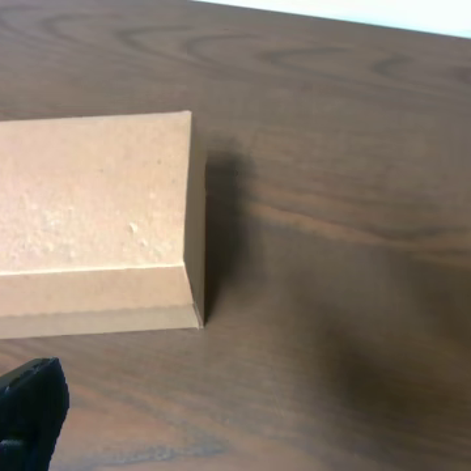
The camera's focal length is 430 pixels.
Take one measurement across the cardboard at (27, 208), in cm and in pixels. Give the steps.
Actual size ≈ 15.7 cm
Edges: (23, 122), (33, 335)
Size in pixels = √((33 − 23)² + (335 − 122)²) = 213 px
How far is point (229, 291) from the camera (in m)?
0.347
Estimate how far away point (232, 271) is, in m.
0.357
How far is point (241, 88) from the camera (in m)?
0.489
